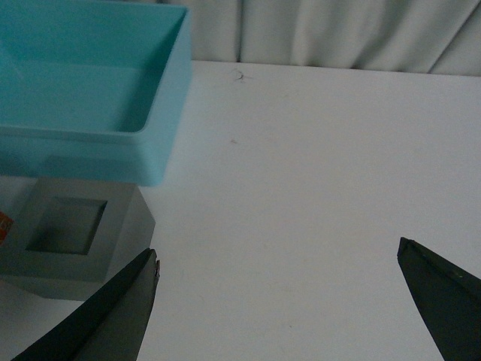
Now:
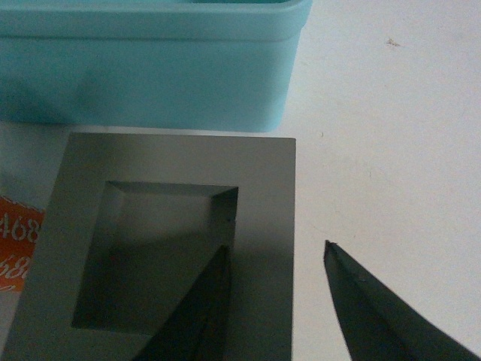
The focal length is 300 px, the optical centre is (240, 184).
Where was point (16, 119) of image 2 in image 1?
[4, 172]
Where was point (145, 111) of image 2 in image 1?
[82, 171]
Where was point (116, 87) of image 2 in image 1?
[66, 158]
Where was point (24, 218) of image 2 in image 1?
[4, 221]
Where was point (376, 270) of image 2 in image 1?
[198, 260]
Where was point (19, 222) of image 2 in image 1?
[1, 222]
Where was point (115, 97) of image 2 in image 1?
[65, 163]
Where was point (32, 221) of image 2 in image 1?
[8, 223]
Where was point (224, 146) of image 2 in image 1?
[103, 185]
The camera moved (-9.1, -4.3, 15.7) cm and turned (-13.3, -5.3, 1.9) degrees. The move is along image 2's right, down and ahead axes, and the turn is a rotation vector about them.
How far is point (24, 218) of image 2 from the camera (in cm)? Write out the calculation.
Match in image 1: (4, 221)
Lens distortion: small
With the camera's turn undone = (4, 221) rotated by (13.3, 5.3, -1.9) degrees = (47, 158)
Shift in y = 158 − 218 = -60 px
Pixels from centre = 158 − 184 = -26 px
Depth = (focal length × move down − pixels from centre × move ahead) / shift = (300 × (-4.3) − (-26) × 15.7) / (-60) = (-1290 − (-408.2)) / (-60) = -881.8 / (-60) = 14.7 cm
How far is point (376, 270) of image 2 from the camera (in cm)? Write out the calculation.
Match in image 1: (198, 260)
Lens distortion: small
With the camera's turn undone = (198, 260) rotated by (13.3, 5.3, -1.9) degrees = (228, 189)
Shift in x = 228 − 376 = -148 px
Pixels from centre = 228 − 240 = -12 px
Depth = (focal length × move right − pixels from centre × move ahead) / shift = (300 × (-9.1) − (-12) × 15.7) / (-148) = (-2730 − (-188.4)) / (-148) = -2541.6 / (-148) = 17.2 cm
